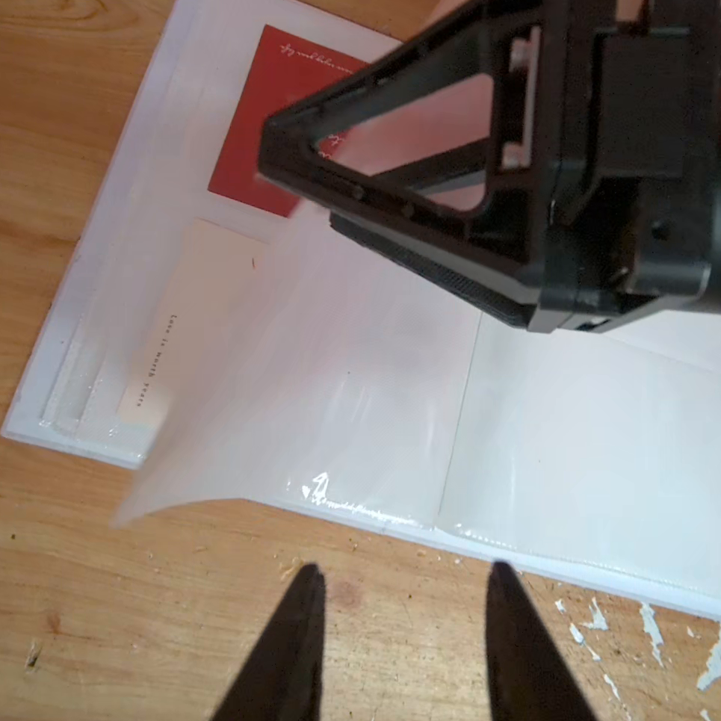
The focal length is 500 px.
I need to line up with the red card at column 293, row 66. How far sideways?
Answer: It's 6.1 cm to the left.
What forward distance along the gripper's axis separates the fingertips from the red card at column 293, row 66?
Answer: Approx. 26.0 cm.
